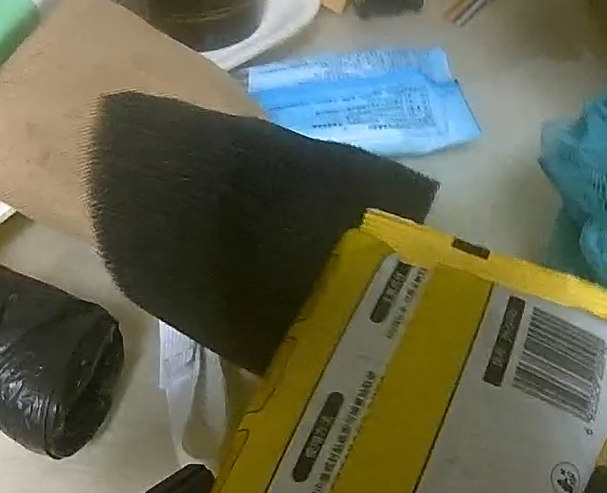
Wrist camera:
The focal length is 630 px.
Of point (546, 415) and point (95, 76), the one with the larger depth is point (95, 76).
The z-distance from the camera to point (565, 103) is 30 centimetres.
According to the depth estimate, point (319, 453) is 11 centimetres from the camera.
